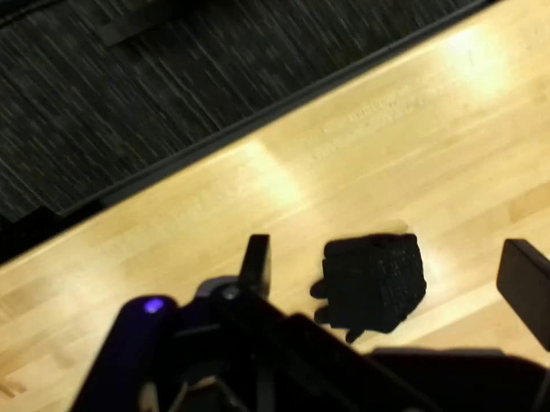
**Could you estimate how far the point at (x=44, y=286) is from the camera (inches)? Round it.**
18 inches.

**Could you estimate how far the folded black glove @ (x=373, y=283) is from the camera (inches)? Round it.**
16 inches.

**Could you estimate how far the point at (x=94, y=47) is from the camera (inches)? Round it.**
50 inches.

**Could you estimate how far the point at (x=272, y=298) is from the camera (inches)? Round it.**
18 inches.

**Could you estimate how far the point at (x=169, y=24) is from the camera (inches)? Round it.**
49 inches.

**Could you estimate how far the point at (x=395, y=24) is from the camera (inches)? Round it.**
48 inches.

